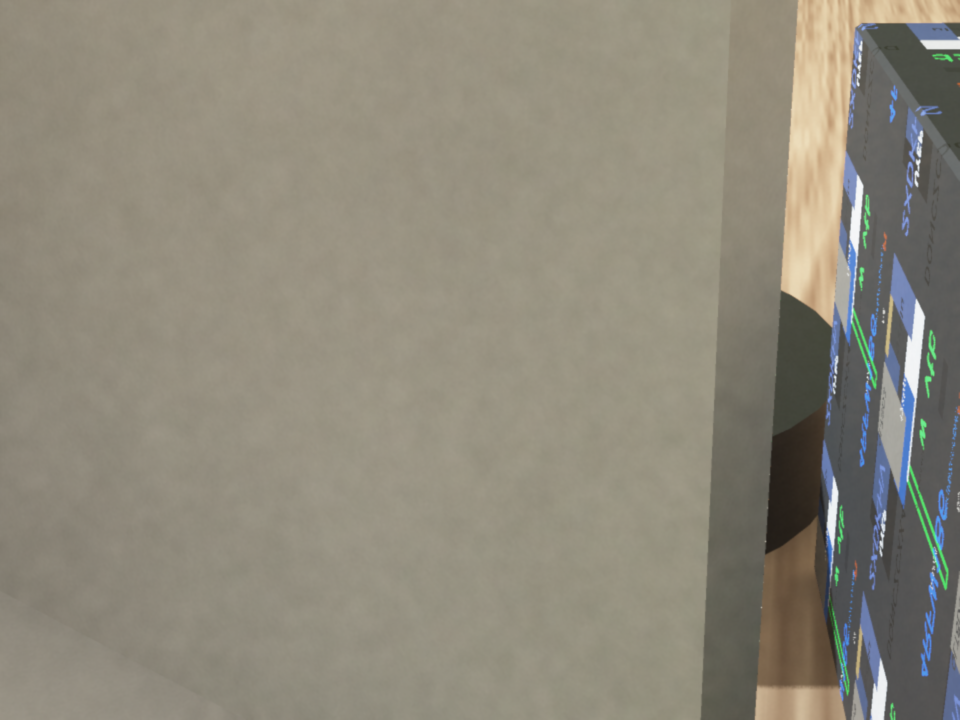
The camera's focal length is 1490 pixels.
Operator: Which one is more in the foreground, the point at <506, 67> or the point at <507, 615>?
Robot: The point at <506, 67>.
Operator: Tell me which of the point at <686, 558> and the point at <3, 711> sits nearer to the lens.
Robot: The point at <686, 558>.
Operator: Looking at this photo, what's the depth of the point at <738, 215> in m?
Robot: 0.136 meters.
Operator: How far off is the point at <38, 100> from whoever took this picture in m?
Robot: 0.192 meters.
